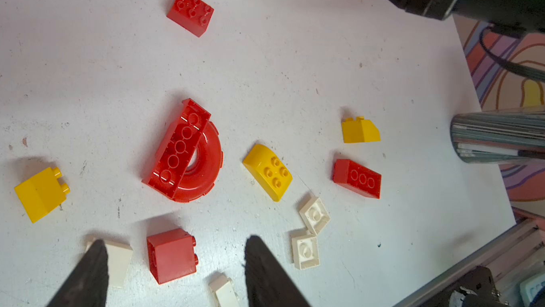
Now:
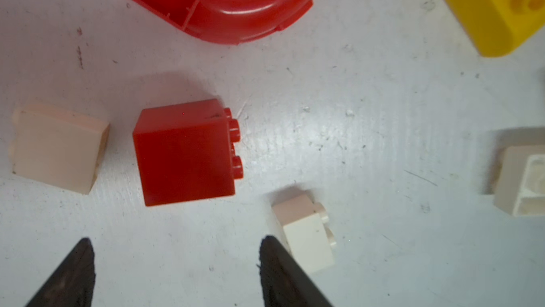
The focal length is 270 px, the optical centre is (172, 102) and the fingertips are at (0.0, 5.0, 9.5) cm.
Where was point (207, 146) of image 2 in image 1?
[183, 248]
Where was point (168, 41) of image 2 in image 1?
[159, 202]
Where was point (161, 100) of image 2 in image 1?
[156, 230]
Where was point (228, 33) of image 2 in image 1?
[185, 198]
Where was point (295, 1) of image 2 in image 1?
[208, 184]
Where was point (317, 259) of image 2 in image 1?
out of view
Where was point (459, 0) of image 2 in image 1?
[260, 181]
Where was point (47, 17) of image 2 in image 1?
[105, 193]
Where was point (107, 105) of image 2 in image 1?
[129, 235]
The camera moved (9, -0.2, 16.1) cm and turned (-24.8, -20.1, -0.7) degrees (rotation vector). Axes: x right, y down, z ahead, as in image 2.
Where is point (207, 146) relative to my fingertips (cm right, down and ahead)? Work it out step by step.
Same point in image 1: (183, 248)
Lens distortion: small
Corrected for the turn = (183, 248) rotated by (24.8, 20.1, 0.7) degrees = (276, 124)
Shift in x = 276 − 207 = 69 px
Pixels from centre = 276 − 172 = 104 px
Depth = (focal length × move right − pixels from centre × move ahead) ÷ shift = (270 × 9 − 104 × 16.1) ÷ 69 = (2430 − 1674.4) ÷ 69 = 755.6 ÷ 69 = 11.0 cm
Right of the camera ≈ 1.4 cm
Down from the camera ≈ 1.6 cm
Offset = (right, down, depth) − fingertips = (1.4, 1.6, 11.0) − (0.0, 5.0, 9.5) = (1.4, -3.4, 1.5) cm
Between the fingers? no
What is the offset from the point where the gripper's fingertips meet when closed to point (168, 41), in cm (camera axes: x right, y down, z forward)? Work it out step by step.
Same point in image 1: (159, 202)
Lens distortion: small
Corrected for the turn = (159, 202) rotated by (24.8, 20.1, 0.7) degrees = (255, 82)
Shift in x = 255 − 168 = 87 px
Pixels from centre = 255 − 172 = 83 px
Depth = (focal length × move right − pixels from centre × move ahead) ÷ shift = (270 × 9 − 83 × 16.1) ÷ 87 = (2430 − 1336.3) ÷ 87 = 1093.7 ÷ 87 = 12.6 cm
Right of the camera = (x − centre x) × depth ÷ focal length = (168 − 172) × 12.6 ÷ 270 = -0.2 cm
Down from the camera = (y − centre y) × depth ÷ focal length = (41 − 102) × 12.6 ÷ 270 = -2.8 cm
Offset = (right, down, depth) − fingertips = (-0.2, -2.8, 12.6) − (0.0, 5.0, 9.5) = (-0.2, -7.8, 3.1) cm
Between the fingers? no
